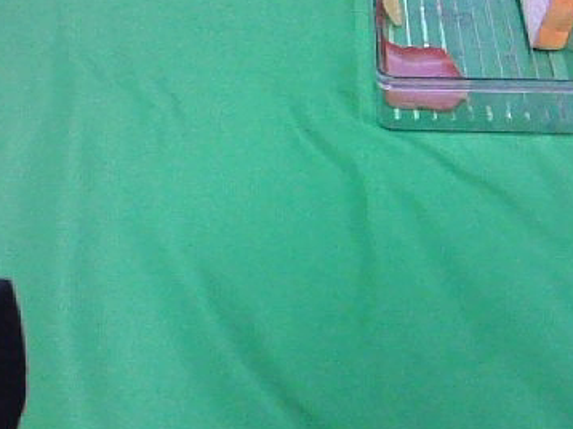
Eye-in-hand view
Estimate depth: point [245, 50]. 49.2 centimeters
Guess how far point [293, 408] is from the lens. 37.1 centimeters
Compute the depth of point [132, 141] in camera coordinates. 45.3 centimeters
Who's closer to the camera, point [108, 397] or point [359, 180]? point [108, 397]
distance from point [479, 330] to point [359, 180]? 10.3 centimeters
